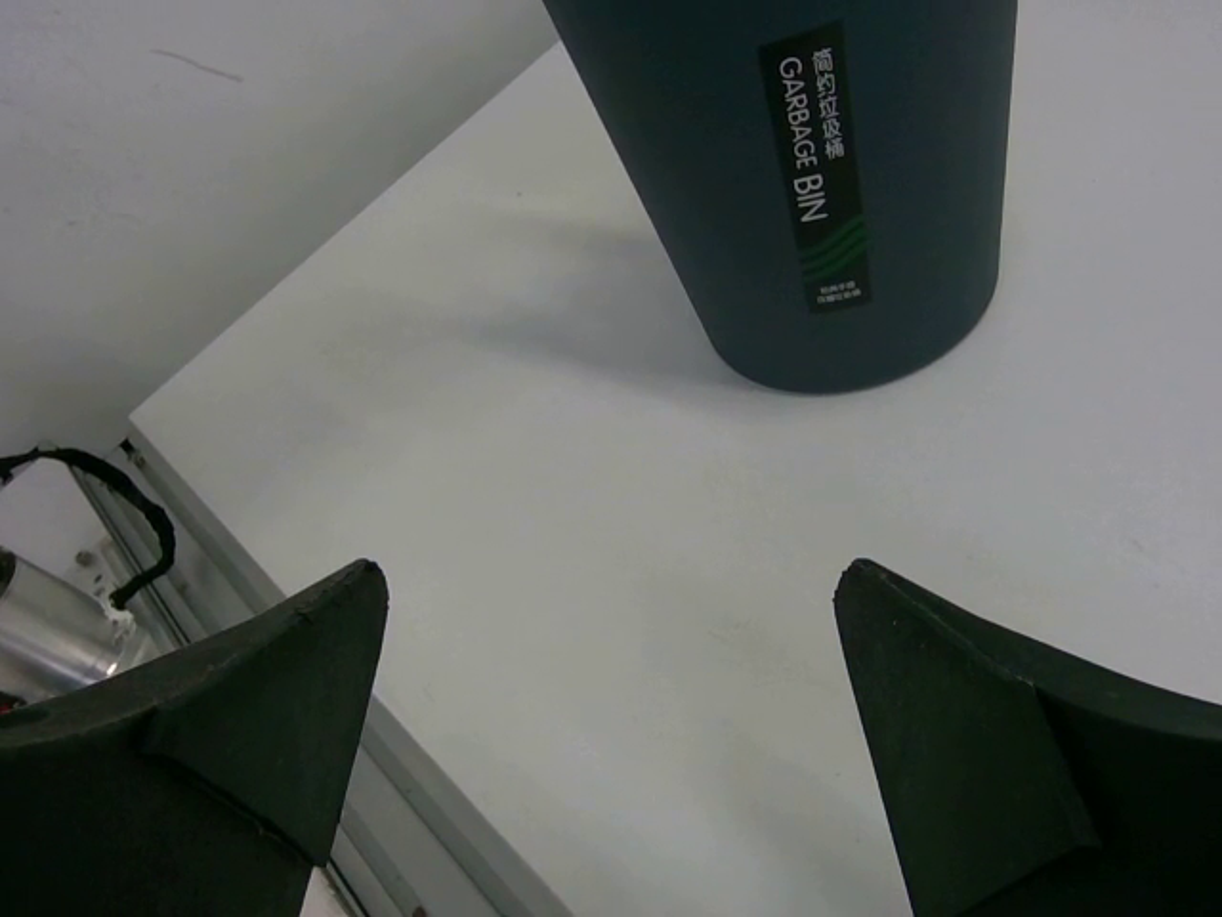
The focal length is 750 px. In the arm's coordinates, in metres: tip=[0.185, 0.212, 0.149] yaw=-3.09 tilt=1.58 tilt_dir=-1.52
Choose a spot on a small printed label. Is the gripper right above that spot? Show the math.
Small printed label: at (804, 67)
Going straight down, the gripper lands at: (791, 816)
Error right in the picture: about 0.070 m
Error up in the picture: about 0.173 m
Picture right, in the arm's axes = (cos(yaw), sin(yaw)) = (cos(-3.09), sin(-3.09)) = (-0.999, -0.052)
Picture up, in the arm's axes = (-sin(yaw), cos(yaw)) = (0.052, -0.999)
Move = error right * picture right + error up * picture up = 0.070 * (-0.999, -0.052) + 0.173 * (0.052, -0.999) = (-0.061, -0.176) m
Goal = tip + move = (0.185, 0.212) + (-0.061, -0.176) = (0.124, 0.036) m
Distance to move = sqrt((-0.061)^2 + (-0.176)^2) = 0.186 m
Lined up (within 0.02 m)? 0.186 >= 0.02, so no
